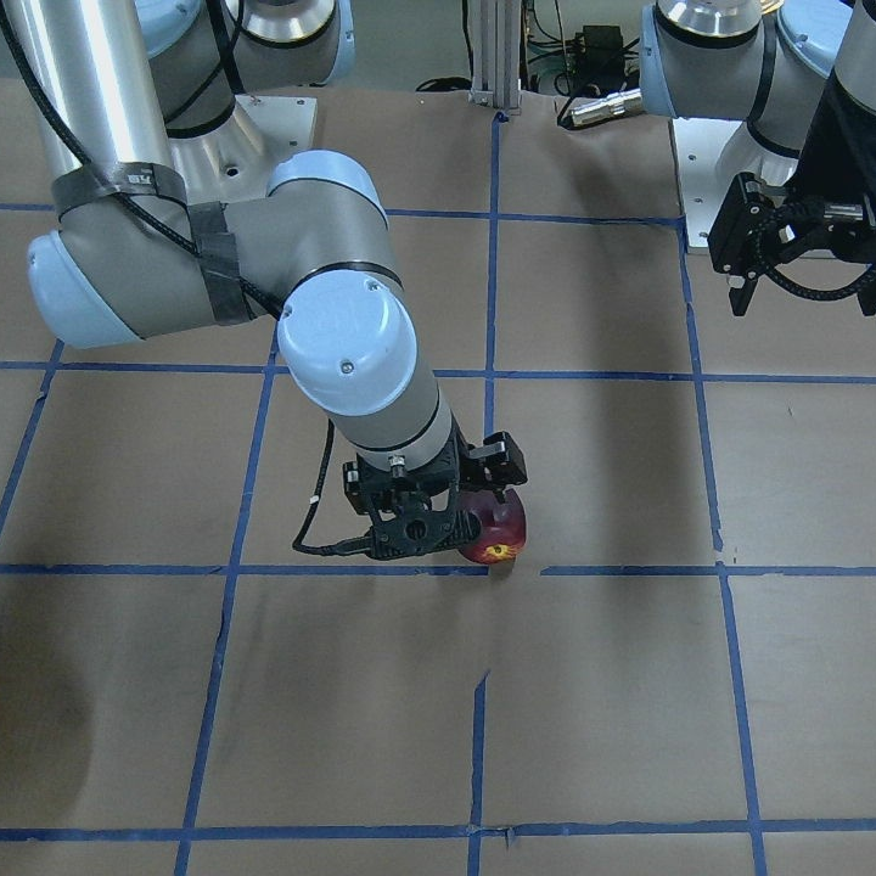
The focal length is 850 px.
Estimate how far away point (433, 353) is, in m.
0.983
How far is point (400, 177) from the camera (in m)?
1.118
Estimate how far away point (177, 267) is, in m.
0.532
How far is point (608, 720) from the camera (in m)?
0.786
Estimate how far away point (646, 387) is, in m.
0.972
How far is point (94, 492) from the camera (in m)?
0.873
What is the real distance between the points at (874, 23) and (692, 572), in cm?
56.5
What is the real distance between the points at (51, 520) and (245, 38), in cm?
54.5
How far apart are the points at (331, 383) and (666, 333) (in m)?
0.590
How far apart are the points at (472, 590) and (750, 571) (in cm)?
28.3
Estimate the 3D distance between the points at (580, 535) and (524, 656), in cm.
13.7
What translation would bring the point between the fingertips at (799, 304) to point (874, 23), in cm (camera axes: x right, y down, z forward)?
-1.9, -10.3, -18.6
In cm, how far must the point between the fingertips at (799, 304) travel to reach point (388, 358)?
28.7
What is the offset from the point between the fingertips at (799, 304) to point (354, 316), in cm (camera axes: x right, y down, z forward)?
-28.7, 2.3, -9.6
